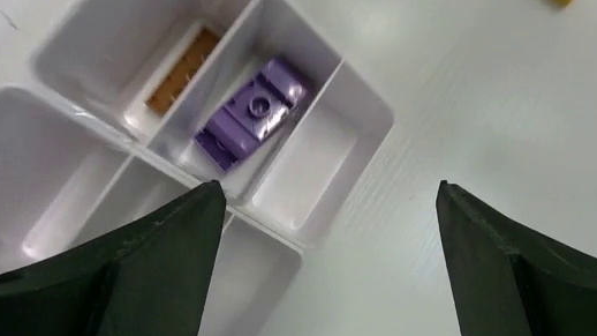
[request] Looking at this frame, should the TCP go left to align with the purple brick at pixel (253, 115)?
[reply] Yes.
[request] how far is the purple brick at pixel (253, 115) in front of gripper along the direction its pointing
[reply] 10.3 cm.
